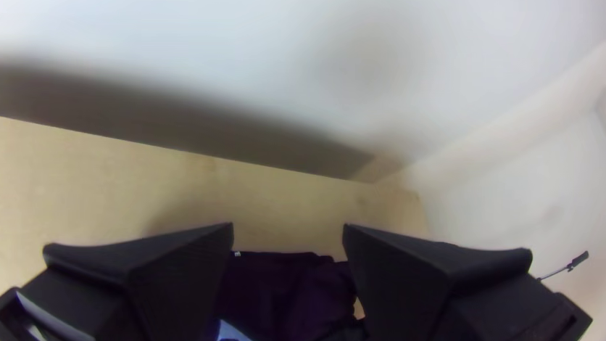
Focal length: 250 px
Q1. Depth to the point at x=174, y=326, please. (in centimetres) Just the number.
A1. 5.4

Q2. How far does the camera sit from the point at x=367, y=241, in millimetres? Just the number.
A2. 84

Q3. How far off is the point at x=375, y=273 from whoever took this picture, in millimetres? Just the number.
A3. 78

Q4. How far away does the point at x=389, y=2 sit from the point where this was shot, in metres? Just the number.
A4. 0.312

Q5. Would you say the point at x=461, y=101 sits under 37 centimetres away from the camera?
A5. no

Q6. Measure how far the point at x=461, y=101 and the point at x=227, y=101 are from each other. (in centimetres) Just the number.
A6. 62.3

